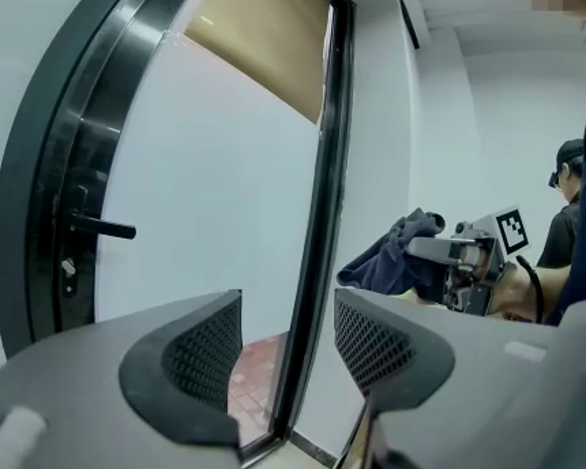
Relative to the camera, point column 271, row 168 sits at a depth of 63 cm.
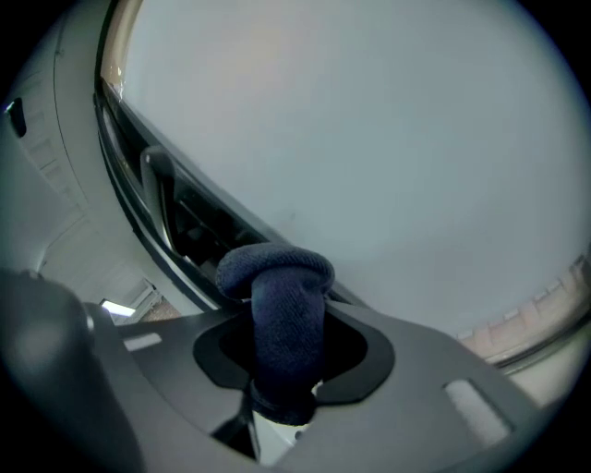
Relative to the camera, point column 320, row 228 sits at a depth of 11 cm.
